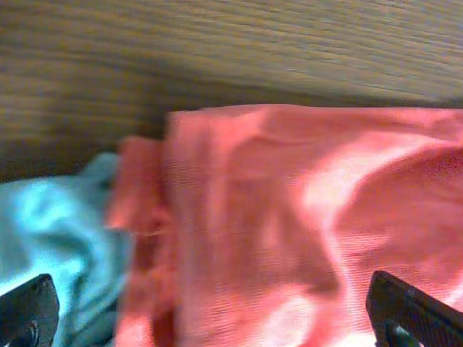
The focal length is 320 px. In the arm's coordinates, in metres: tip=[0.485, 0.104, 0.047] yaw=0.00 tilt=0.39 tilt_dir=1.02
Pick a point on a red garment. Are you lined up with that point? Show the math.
Red garment: at (285, 199)
Going straight down, the gripper lands at: (198, 258)
Offset right in the image ≈ 0.036 m
Offset up in the image ≈ 0.020 m
Image right, in the arm's axes = (cos(yaw), sin(yaw)) = (cos(0.00), sin(0.00)) = (1.000, 0.000)
Image up, in the arm's axes = (-sin(yaw), cos(yaw)) = (0.000, 1.000)
Move = offset right * image right + offset up * image up = 0.036 * (1.000, 0.000) + 0.020 * (0.000, 1.000) = (0.036, 0.020) m
Target = tip + move = (0.485, 0.104) + (0.036, 0.020) = (0.521, 0.124) m
Distance to move = sqrt(0.036^2 + 0.020^2) = 0.041 m
Lined up (within 0.02 m)? 0.041 >= 0.02, so no
